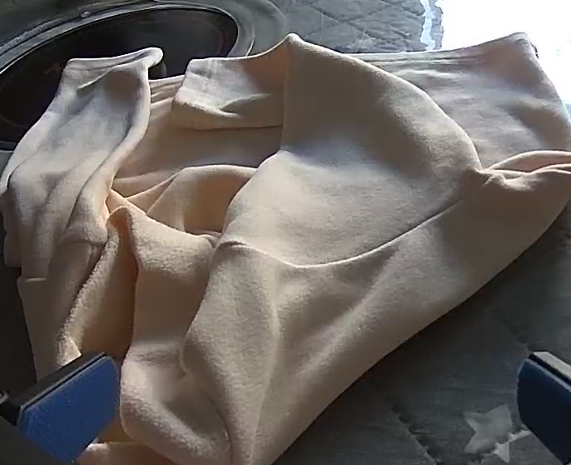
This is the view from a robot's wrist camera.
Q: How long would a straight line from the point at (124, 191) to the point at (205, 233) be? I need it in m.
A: 0.060 meters.
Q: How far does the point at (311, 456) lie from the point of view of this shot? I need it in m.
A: 0.191 meters.
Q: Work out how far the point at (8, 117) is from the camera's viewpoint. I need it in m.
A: 0.432 meters.
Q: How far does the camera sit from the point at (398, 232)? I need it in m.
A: 0.236 meters.
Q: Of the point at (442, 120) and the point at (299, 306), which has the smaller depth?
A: The point at (299, 306).
